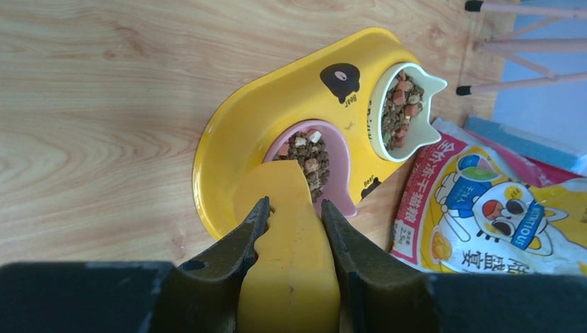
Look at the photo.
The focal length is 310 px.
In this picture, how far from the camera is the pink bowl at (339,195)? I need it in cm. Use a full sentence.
In camera coordinates, the pink bowl at (339,195) has a depth of 36.3 centimeters.
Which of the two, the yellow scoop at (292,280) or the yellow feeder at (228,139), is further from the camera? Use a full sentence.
Of the pair the yellow scoop at (292,280) and the yellow feeder at (228,139), the one farther out is the yellow feeder.
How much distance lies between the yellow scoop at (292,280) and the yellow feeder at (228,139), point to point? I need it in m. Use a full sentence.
A string stretched from the yellow scoop at (292,280) to the yellow feeder at (228,139) would measure 0.220 meters.
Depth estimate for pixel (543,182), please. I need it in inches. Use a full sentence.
Pixel (543,182) has a depth from the camera of 16.6 inches.
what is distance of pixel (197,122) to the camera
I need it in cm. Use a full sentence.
Along the camera's viewing axis, pixel (197,122) is 27.9 centimeters out.
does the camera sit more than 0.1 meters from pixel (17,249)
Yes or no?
yes
